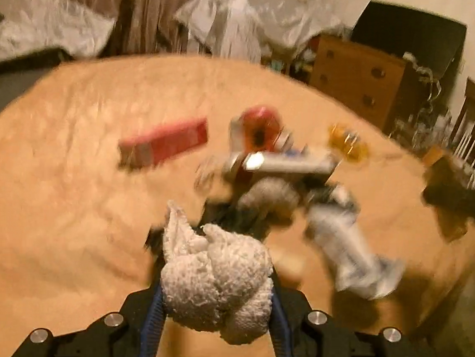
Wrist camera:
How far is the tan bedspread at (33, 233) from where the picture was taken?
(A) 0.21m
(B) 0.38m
A

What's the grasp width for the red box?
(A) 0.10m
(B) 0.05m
B

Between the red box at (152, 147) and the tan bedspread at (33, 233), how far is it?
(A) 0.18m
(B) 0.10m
A

